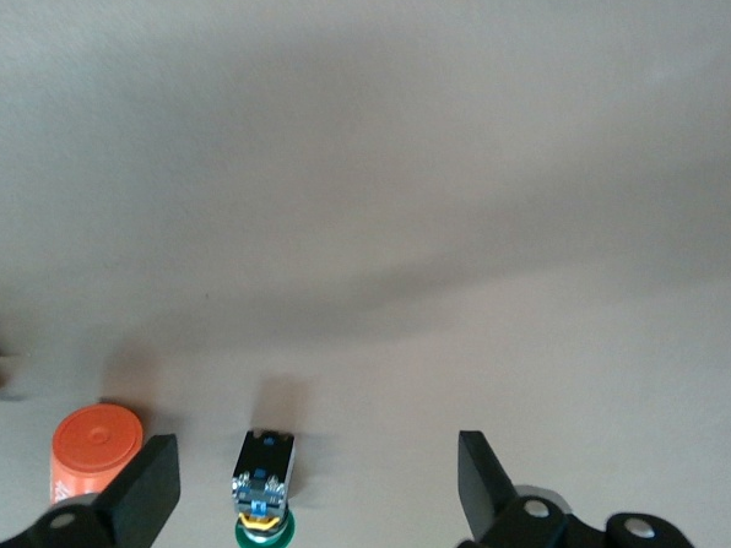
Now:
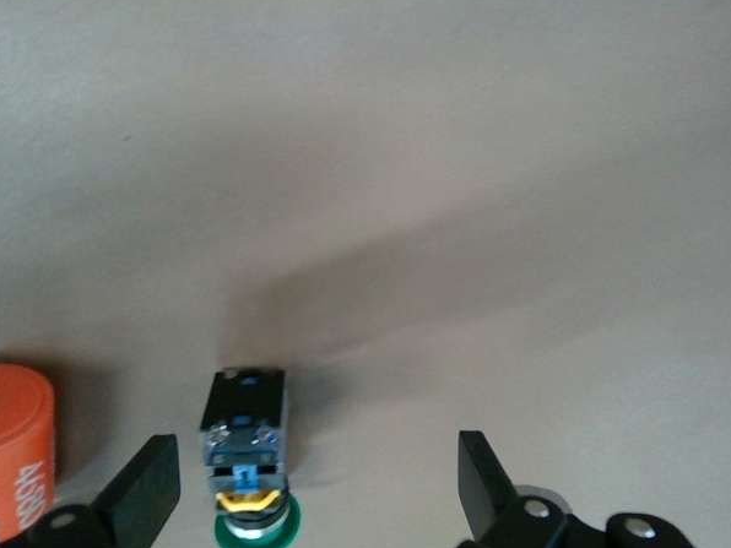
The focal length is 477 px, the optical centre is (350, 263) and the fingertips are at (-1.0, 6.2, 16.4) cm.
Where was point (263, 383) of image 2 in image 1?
[278, 445]
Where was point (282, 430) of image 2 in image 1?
[287, 478]
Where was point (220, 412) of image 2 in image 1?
[246, 464]
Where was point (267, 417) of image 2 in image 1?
[277, 474]
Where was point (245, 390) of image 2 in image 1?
[265, 449]
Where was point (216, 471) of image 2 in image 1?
[240, 501]
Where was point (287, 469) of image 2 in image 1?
[289, 496]
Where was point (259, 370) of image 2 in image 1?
[277, 433]
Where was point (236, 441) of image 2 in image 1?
[254, 487]
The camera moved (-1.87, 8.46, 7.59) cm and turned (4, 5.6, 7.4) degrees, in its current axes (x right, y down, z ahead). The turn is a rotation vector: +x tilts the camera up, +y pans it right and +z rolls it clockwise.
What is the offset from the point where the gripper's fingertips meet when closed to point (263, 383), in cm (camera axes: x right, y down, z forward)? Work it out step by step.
In image 1: (278, 445)
Lens distortion: small
Corrected for the turn = (278, 445) rotated by (-4, -5.6, -7.4) degrees = (254, 499)
Disparity in y = 499 - 383 = 116 px
Pixels from centre = 499 - 263 = 236 px
Depth = (focal length * move down - pixels from centre * move ahead) / disparity = (477 * 8.46 - 236 * 7.59) / 116 = (4035.42 - 1791.24) / 116 = 2244.18 / 116 = 19.3 cm
Right of the camera = (x - centre x) * depth / focal length = (263 - 350) * 19.3 / 477 = -3.5 cm
Down from the camera = (y - centre y) * depth / focal length = (383 - 263) * 19.3 / 477 = 4.9 cm
From the fingertips = (right, down, depth) - fingertips = (-3.5, 4.9, 19.3) - (-1.0, 6.2, 16.4) = (-2.5, -1.3, 2.9) cm
Would closing now pinch that exact spot? no
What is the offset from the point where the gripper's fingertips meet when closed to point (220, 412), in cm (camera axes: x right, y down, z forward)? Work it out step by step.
In image 1: (246, 464)
Lens distortion: small
Corrected for the turn = (246, 464) rotated by (-4, -5.6, -7.4) degrees = (222, 526)
Disparity in y = 526 - 412 = 114 px
Pixels from centre = 526 - 263 = 263 px
Depth = (focal length * move down - pixels from centre * move ahead) / disparity = (477 * 8.46 - 263 * 7.59) / 114 = (4035.42 - 1996.17) / 114 = 2039.25 / 114 = 17.9 cm
Right of the camera = (x - centre x) * depth / focal length = (220 - 350) * 17.9 / 477 = -4.9 cm
Down from the camera = (y - centre y) * depth / focal length = (412 - 263) * 17.9 / 477 = 5.6 cm
From the fingertips = (right, down, depth) - fingertips = (-4.9, 5.6, 17.9) - (-1.0, 6.2, 16.4) = (-3.9, -0.6, 1.5) cm
Would closing now pinch that exact spot? no
